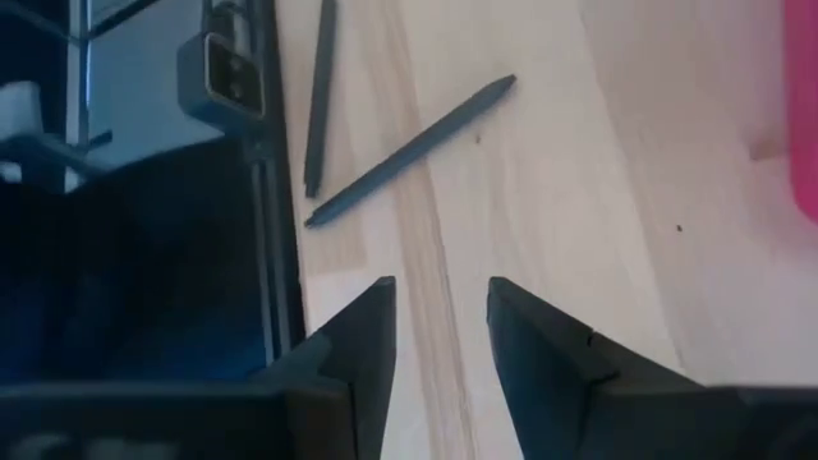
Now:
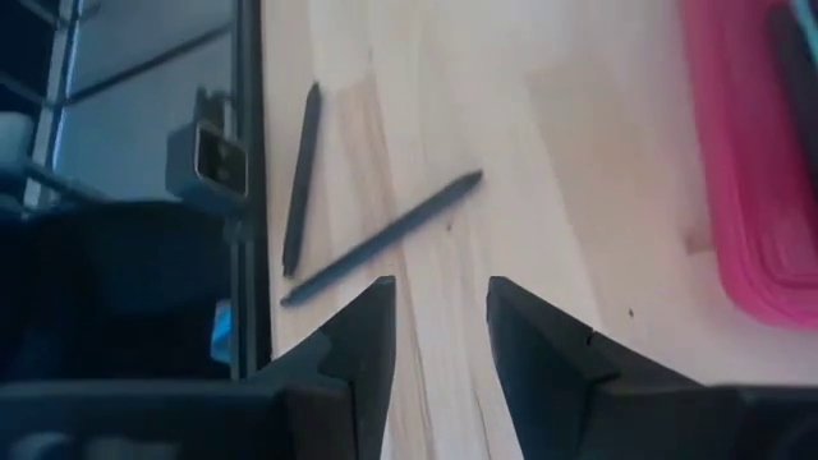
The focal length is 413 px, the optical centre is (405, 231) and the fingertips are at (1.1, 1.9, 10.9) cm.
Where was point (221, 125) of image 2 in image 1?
[232, 37]
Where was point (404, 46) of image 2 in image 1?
out of view
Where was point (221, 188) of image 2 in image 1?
[236, 105]
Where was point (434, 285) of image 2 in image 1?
[462, 202]
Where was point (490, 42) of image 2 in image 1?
out of view
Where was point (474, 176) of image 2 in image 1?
[506, 83]
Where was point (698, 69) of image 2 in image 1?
out of view
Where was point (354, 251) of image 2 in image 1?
[377, 168]
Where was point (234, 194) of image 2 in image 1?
[250, 113]
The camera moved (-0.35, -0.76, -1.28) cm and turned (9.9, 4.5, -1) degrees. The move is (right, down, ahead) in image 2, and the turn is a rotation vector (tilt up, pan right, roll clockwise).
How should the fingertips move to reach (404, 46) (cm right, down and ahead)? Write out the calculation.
In image 1: out of view, so can't triangulate
Depth ≈ 29.9 cm
Right of the camera = (x - centre x) * depth / focal length = (404 - 405) * 29.9 / 413 = -0.1 cm
Down from the camera = (y - centre y) * depth / focal length = (46 - 231) * 29.9 / 413 = -13.4 cm
Offset = (right, down, depth) - fingertips = (-0.1, -13.4, 29.9) - (1.1, 1.9, 10.9) = (-1.2, -15.3, 19.0) cm
Between the fingers? no
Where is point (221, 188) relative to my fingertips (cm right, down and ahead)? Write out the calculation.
In image 1: (236, 105)
Lens distortion: small
Corrected for the turn = (236, 105) rotated by (-9.9, -4.5, 1) degrees = (206, 174)
Parallax in x = 206 - 221 = -15 px
Pixels from centre = 206 - 405 = -199 px
Depth = (focal length * move right - pixels from centre * move ahead) / parallax = (413 * (-0.35) - (-199) * (-1.28)) / (-15) = (-144.55 - 254.72) / (-15) = -399.27 / (-15) = 26.6 cm
Right of the camera = (x - centre x) * depth / focal length = (221 - 405) * 26.6 / 413 = -11.9 cm
Down from the camera = (y - centre y) * depth / focal length = (188 - 231) * 26.6 / 413 = -2.8 cm
Offset = (right, down, depth) - fingertips = (-11.9, -2.8, 26.6) - (1.1, 1.9, 10.9) = (-13.0, -4.7, 15.7) cm
Between the fingers? no
